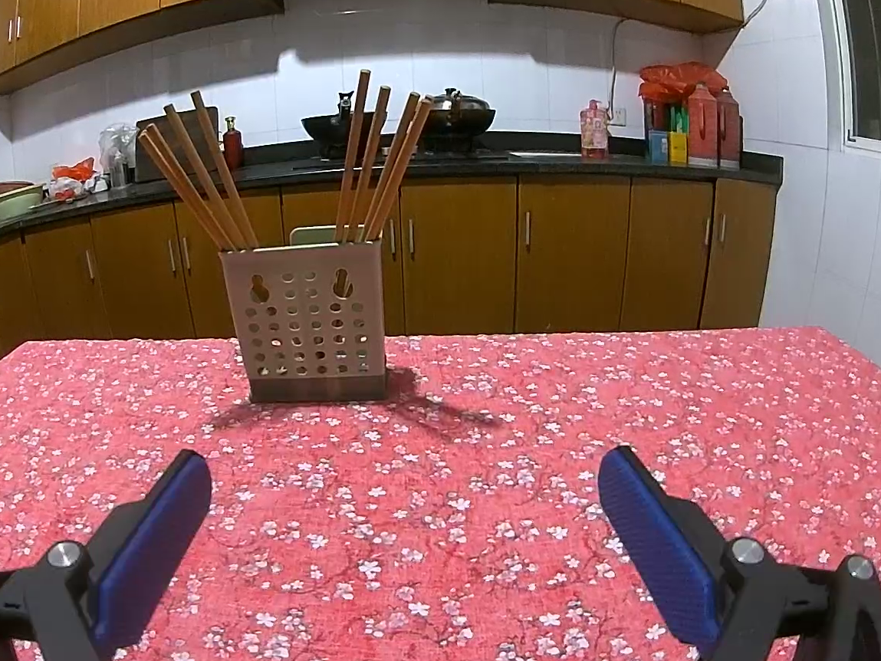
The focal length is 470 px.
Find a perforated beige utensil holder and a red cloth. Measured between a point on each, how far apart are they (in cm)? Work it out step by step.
Perforated beige utensil holder: at (307, 306), depth ≈ 38.3 cm
Red cloth: at (405, 607), depth ≈ 21.7 cm
Difference in the image plane ≈ 18.3 cm
Depth difference = 38.3 - 21.7 = 16.6 cm
Distance = sqrt(difference in the image plane^2 + depth difference^2) = sqrt(18.3^2 + 16.6^2) = 24.7 cm
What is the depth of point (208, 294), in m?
1.543
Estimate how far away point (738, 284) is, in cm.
159.4
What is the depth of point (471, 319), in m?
1.622
